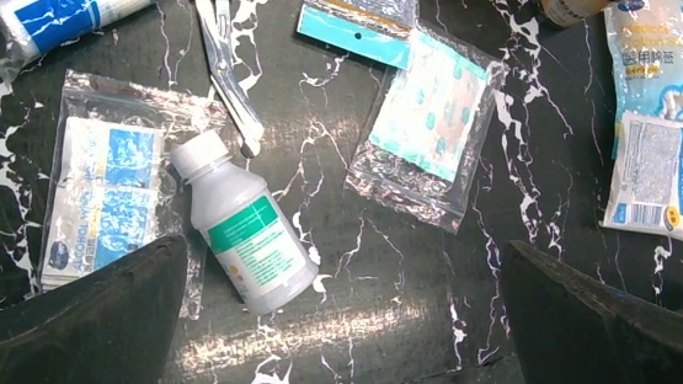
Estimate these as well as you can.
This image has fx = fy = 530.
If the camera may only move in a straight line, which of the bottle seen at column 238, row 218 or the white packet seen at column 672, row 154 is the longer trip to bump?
the white packet
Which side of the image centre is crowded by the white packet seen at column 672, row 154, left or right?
right
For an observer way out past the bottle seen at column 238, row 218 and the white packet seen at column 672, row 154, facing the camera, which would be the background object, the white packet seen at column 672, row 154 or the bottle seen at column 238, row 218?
the bottle
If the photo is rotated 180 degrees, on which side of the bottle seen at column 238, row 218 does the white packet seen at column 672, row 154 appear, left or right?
left
